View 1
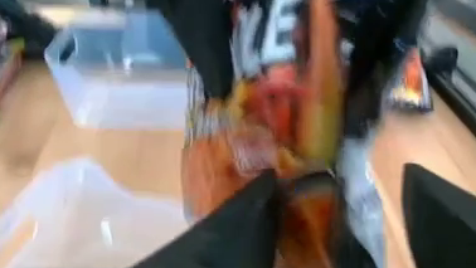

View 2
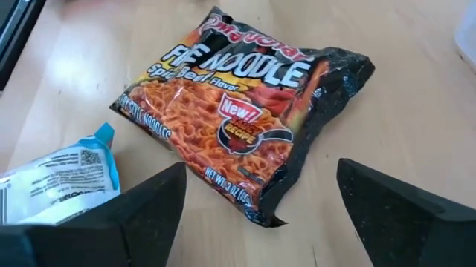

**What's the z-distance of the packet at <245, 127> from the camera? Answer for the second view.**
0.13m.

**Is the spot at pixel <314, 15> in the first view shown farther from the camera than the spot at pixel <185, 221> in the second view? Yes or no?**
No.

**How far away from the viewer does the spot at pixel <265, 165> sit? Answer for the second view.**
0.12m.

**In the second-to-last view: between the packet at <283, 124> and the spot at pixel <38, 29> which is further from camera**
The spot at pixel <38, 29>.

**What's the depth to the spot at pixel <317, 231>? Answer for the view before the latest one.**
0.10m.

